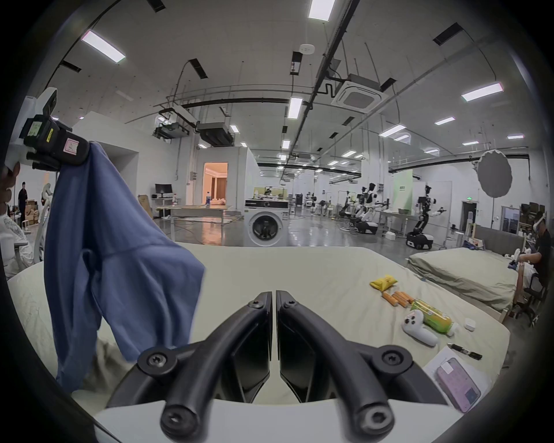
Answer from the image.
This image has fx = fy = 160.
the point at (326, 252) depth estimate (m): 0.96
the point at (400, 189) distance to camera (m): 4.37
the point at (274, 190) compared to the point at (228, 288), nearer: point at (228, 288)
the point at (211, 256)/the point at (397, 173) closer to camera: point at (211, 256)
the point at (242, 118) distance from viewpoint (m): 7.66
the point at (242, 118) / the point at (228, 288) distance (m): 9.38
